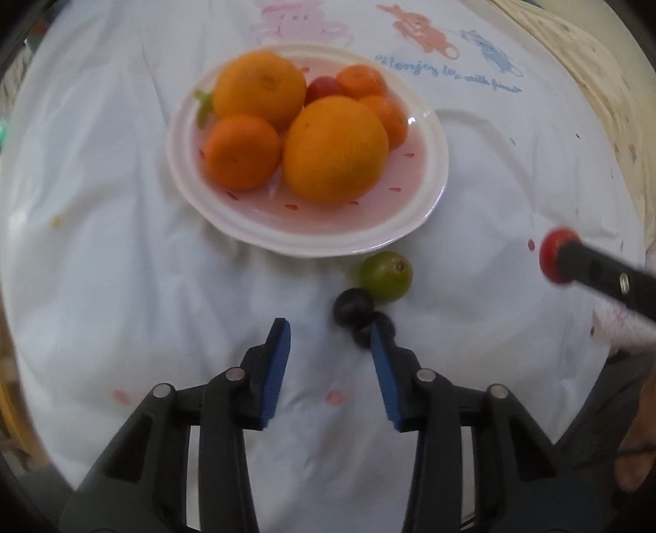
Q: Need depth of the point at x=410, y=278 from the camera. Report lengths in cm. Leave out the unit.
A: 14.2
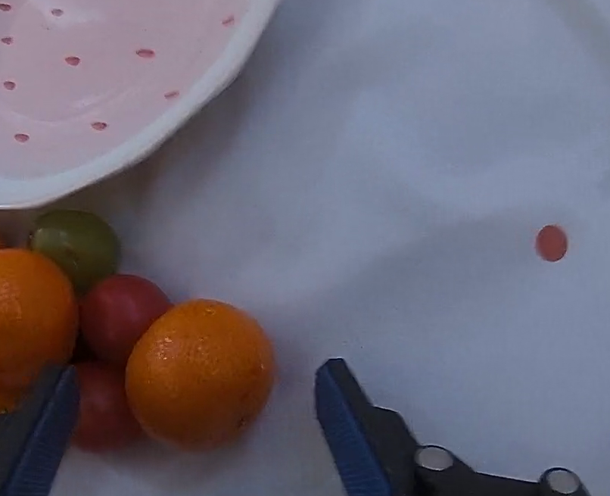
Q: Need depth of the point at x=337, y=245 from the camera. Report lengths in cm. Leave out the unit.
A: 14.0
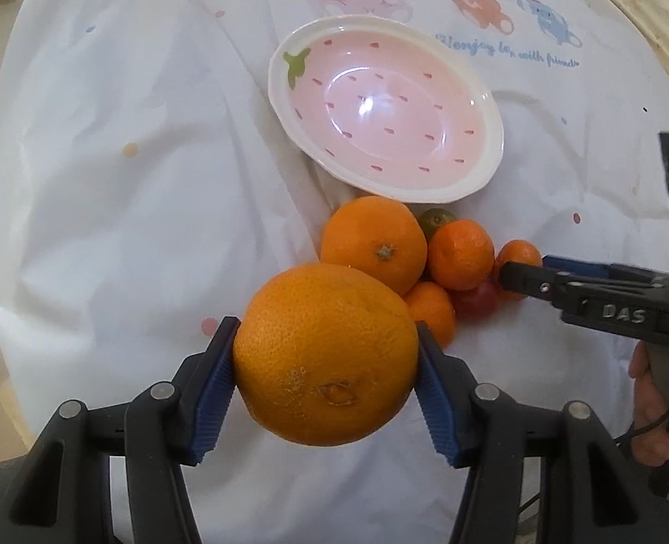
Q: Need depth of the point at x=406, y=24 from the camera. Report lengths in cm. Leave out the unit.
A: 25.4
